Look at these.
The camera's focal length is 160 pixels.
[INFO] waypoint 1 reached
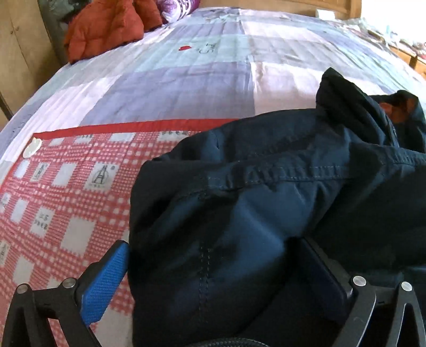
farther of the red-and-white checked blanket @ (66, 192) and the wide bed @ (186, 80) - The wide bed.
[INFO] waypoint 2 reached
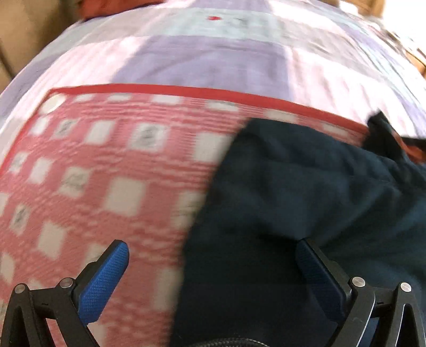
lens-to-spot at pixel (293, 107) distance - 165 millimetres.
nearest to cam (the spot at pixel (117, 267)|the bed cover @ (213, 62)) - The spot at pixel (117, 267).
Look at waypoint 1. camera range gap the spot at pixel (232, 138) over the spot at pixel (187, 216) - 45 millimetres.
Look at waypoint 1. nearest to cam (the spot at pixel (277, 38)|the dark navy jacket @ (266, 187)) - The dark navy jacket @ (266, 187).
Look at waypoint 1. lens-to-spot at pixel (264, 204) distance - 95 millimetres.
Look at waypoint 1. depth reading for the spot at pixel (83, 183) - 168 millimetres.
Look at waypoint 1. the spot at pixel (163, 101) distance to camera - 215 millimetres.
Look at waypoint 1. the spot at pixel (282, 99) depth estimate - 202 millimetres.
